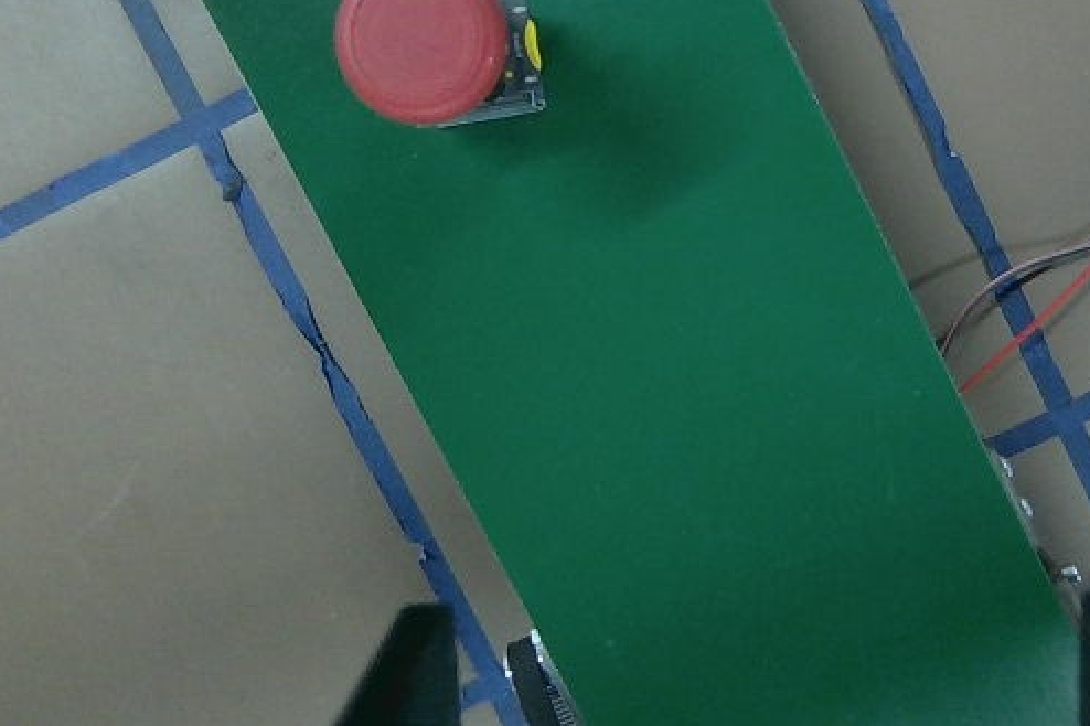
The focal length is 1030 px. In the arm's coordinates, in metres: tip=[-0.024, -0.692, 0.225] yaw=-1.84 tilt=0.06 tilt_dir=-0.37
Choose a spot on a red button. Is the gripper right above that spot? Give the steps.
Red button: pixel (420, 29)
Spot straight below the gripper: (724, 417)
Offset right in the image ≈ -0.066 m
Offset up in the image ≈ 0.104 m
Image right, in the arm's axes = (cos(yaw), sin(yaw)) = (cos(-1.84), sin(-1.84)) = (-0.266, -0.964)
Image up, in the arm's axes = (-sin(yaw), cos(yaw)) = (0.964, -0.266)
Move = offset right × image right + offset up × image up = -0.066 × (-0.266, -0.964) + 0.104 × (0.964, -0.266) = (0.118, 0.036) m
New position = tip + move = (-0.024, -0.692) + (0.118, 0.036) = (0.094, -0.656) m
Distance to move = √(0.118² + 0.036²) = 0.123 m
Lined up (within 0.02 m)? 0.123 ≥ 0.02, so no
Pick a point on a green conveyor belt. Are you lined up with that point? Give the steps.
Green conveyor belt: pixel (634, 294)
Spot straight below the gripper: (724, 417)
Offset right in the image ≈ -0.026 m
Offset up in the image ≈ 0.038 m
Image right, in the arm's axes = (cos(yaw), sin(yaw)) = (cos(-1.84), sin(-1.84)) = (-0.266, -0.964)
Image up, in the arm's axes = (-sin(yaw), cos(yaw)) = (0.964, -0.266)
Move = offset right × image right + offset up × image up = -0.026 × (-0.266, -0.964) + 0.038 × (0.964, -0.266) = (0.044, 0.015) m
New position = tip + move = (-0.024, -0.692) + (0.044, 0.015) = (0.020, -0.677) m
Distance to move = √(0.044² + 0.015²) = 0.046 m
Lined up (within 0.02 m)? 0.046 ≥ 0.02, so no
